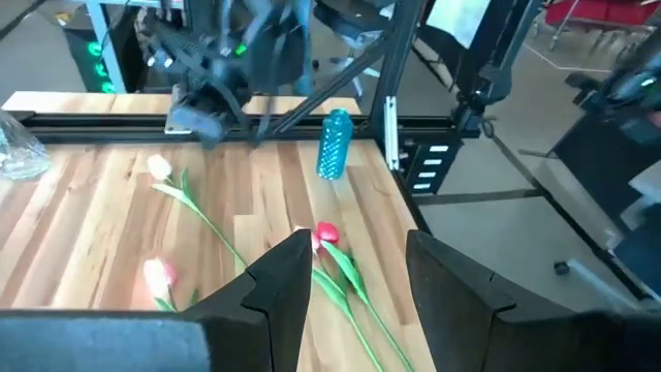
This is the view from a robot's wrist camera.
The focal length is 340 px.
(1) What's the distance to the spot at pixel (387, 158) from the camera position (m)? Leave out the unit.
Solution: 0.716
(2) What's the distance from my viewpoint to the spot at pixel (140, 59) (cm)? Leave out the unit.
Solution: 204.0
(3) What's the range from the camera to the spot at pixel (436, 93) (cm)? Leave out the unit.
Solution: 287.8
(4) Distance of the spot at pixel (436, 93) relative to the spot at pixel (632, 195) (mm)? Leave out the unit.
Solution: 1561
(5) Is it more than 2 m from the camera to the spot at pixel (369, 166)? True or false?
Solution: False.
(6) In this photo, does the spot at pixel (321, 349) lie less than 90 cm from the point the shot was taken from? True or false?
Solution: True.
